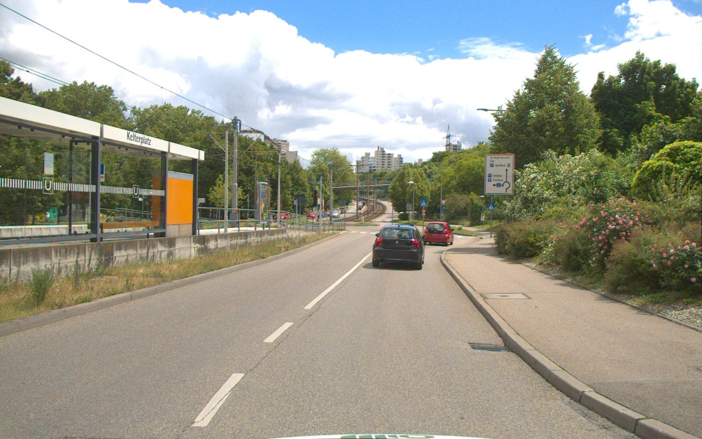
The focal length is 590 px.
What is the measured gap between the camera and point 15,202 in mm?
38482

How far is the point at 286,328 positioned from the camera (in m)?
8.56

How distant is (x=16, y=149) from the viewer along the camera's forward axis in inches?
1504

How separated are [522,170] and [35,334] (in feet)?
87.3

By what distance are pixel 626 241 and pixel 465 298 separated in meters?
3.91

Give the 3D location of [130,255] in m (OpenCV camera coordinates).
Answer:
(-5.80, 0.95, 15.12)

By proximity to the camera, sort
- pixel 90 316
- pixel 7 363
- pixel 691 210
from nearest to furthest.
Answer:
pixel 7 363, pixel 90 316, pixel 691 210

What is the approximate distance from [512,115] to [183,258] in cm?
2008

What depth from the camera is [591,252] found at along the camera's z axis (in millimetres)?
15354

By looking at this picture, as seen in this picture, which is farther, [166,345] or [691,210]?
[691,210]

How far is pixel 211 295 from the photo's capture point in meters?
11.9

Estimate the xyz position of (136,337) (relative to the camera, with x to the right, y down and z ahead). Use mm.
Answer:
(-2822, 1476, 7551)

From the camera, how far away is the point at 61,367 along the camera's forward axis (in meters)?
6.00

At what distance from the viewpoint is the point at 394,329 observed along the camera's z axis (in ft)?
28.7

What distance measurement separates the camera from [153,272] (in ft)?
44.7

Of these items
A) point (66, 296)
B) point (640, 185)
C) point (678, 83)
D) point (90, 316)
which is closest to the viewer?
point (90, 316)

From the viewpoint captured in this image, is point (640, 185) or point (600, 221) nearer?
point (600, 221)

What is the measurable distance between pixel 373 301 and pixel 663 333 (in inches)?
206

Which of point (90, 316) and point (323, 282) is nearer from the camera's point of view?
point (90, 316)

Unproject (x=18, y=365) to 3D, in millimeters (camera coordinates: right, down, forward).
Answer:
(-3448, 1446, 6008)

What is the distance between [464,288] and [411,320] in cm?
520

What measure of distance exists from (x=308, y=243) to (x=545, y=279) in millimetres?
17593

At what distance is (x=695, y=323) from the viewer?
8.44 m
